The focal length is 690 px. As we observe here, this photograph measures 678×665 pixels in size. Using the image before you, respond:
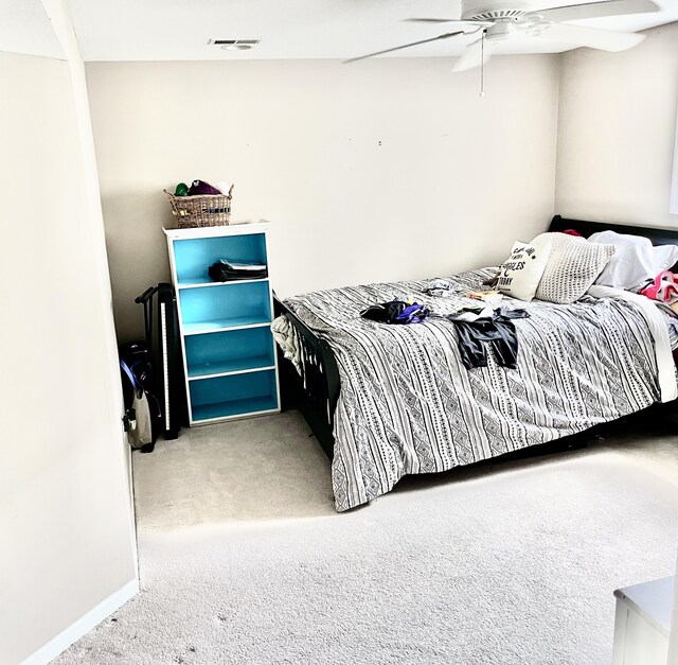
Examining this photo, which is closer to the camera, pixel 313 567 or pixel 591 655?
pixel 591 655

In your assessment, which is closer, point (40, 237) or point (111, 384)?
point (40, 237)

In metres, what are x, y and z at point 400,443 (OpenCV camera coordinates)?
(0.29, 0.52, 3.21)

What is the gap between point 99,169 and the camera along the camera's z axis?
14.1ft

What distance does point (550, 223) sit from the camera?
17.4ft

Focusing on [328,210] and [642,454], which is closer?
[642,454]

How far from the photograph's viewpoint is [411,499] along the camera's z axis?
3.24 m

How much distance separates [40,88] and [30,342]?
0.79 m

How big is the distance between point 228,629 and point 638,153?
3767 millimetres

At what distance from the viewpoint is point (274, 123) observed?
4551 mm

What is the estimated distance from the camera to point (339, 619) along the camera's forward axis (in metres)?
2.39

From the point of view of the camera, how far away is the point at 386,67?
4676 mm

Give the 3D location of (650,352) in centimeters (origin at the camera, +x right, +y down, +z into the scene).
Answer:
(162, 10, 357)

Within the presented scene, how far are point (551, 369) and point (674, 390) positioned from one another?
0.70m

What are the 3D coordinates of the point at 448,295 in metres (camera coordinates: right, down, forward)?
(0.68, -0.23, 4.27)

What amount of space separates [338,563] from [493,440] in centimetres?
105

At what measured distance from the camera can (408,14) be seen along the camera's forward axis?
3338mm

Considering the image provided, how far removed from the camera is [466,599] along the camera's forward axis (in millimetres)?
2471

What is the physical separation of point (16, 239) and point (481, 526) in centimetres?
214

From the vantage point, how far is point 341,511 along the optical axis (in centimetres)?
314

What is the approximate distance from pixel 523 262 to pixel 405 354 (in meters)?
1.29

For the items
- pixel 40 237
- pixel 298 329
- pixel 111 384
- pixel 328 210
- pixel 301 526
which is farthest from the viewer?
pixel 328 210

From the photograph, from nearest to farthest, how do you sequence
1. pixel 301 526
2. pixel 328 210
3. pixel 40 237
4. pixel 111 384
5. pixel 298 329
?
pixel 40 237 < pixel 111 384 < pixel 301 526 < pixel 298 329 < pixel 328 210
